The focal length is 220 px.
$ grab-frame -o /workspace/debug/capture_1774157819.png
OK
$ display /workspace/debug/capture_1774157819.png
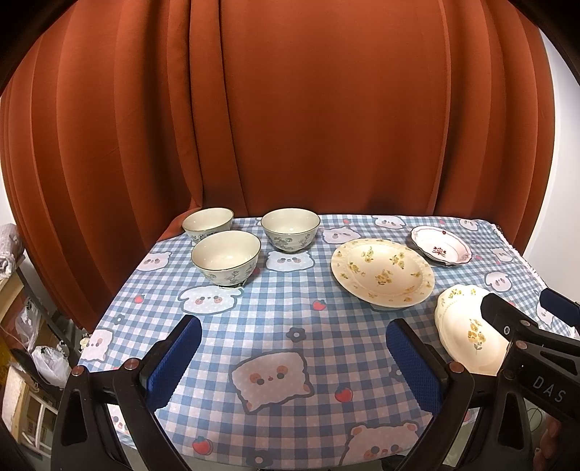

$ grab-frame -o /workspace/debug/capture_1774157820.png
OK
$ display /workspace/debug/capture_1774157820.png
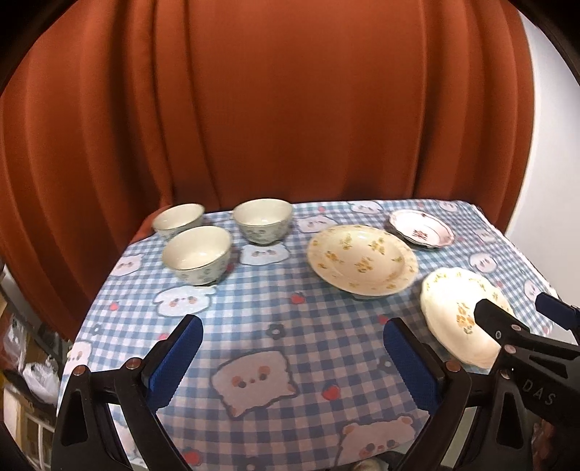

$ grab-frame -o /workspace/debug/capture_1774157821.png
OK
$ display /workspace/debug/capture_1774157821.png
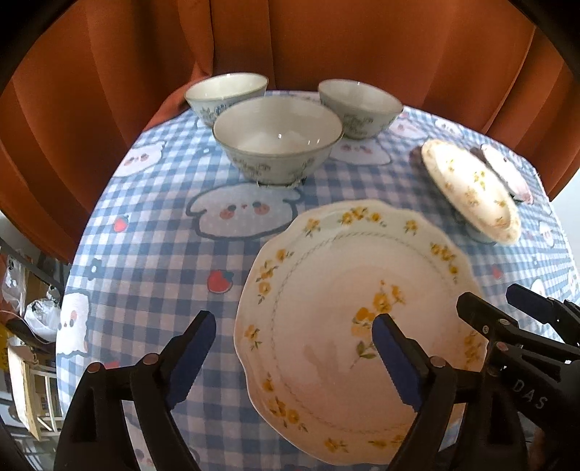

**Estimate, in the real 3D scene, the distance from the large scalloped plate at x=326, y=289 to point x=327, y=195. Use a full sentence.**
Measured in 3D, the distance from the large scalloped plate at x=326, y=289 to point x=327, y=195 is 4.4 in.

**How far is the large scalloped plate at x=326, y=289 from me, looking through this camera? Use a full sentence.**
The camera is separated from the large scalloped plate at x=326, y=289 by 7.0 in.

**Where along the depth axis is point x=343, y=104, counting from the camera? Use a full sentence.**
The camera is separated from point x=343, y=104 by 8.7 in.

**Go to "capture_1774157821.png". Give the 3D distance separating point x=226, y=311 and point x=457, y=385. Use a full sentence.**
The actual distance between point x=226, y=311 and point x=457, y=385 is close to 6.5 in.

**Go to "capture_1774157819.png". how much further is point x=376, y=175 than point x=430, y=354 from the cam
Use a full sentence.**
Subtracting the depth of point x=430, y=354 from that of point x=376, y=175 gives 19.7 in.

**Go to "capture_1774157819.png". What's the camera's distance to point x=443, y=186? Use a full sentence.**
The camera sees point x=443, y=186 at a depth of 23.6 in.

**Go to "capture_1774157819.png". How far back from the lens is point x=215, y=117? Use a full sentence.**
The depth of point x=215, y=117 is 17.4 in.

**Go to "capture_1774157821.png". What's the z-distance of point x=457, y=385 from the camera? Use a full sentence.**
The distance between the camera and point x=457, y=385 comes out to 2.1 in.

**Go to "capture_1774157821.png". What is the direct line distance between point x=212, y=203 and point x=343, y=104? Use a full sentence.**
The Euclidean distance from point x=212, y=203 to point x=343, y=104 measures 7.7 in.

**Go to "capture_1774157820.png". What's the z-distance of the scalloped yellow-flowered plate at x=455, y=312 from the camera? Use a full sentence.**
The scalloped yellow-flowered plate at x=455, y=312 has a depth from the camera of 11.7 in.

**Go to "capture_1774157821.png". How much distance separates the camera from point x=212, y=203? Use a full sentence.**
The camera depth at point x=212, y=203 is 8.9 in.

